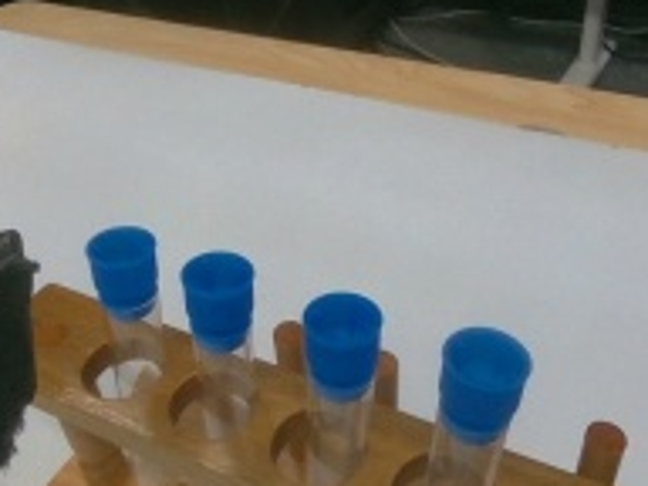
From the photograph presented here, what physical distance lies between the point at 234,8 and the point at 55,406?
1.609 m

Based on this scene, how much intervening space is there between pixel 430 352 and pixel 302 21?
4.887 feet

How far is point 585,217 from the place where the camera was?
0.361 meters

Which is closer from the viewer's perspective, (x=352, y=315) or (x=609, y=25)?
(x=352, y=315)

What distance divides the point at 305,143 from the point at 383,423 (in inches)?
10.99

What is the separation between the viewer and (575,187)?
38.0 cm

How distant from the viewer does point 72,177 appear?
0.426m

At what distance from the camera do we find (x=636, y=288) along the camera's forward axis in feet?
1.052

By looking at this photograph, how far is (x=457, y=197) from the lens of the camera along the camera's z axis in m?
0.381

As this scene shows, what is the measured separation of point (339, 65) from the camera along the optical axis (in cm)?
54.9

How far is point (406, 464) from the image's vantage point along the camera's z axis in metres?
0.166

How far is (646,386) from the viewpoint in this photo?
0.281 m

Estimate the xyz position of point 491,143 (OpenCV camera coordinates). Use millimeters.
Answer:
(95, -57, 418)

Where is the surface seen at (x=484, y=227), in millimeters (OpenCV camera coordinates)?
(79, -8, 361)

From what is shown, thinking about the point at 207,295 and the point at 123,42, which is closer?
the point at 207,295

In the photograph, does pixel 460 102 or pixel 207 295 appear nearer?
pixel 207 295

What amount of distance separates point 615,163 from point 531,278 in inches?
4.17

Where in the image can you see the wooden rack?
[156,464]
